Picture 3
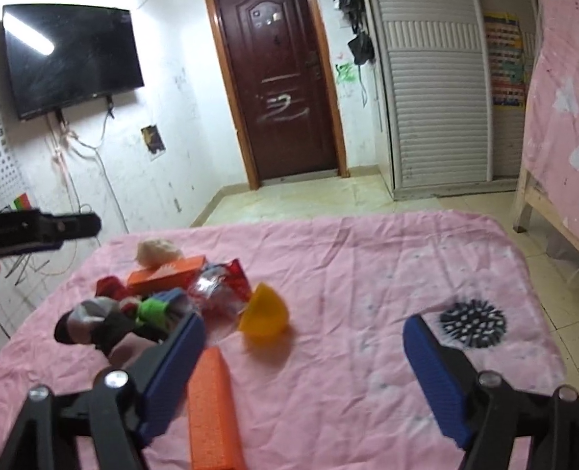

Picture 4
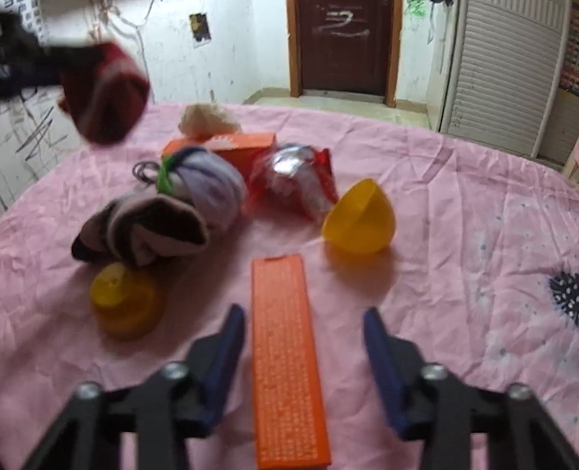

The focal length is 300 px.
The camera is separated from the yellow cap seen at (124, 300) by 0.4 ft.
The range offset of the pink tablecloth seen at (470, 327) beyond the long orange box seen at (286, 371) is 0.1 ft.
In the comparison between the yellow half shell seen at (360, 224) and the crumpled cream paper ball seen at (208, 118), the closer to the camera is the yellow half shell.
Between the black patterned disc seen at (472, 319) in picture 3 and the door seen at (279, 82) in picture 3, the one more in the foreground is the black patterned disc.
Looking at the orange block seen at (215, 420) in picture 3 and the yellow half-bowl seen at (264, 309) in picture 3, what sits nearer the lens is the orange block.
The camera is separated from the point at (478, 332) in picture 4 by 0.4 ft.
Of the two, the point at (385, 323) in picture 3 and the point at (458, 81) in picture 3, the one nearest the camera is the point at (385, 323) in picture 3.
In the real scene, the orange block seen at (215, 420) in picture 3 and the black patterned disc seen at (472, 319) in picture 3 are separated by 0.6 ft, point to point.
